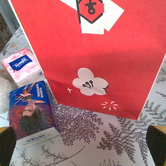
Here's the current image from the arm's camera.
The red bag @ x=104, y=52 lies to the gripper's right.
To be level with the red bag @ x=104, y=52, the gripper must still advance 33 mm.
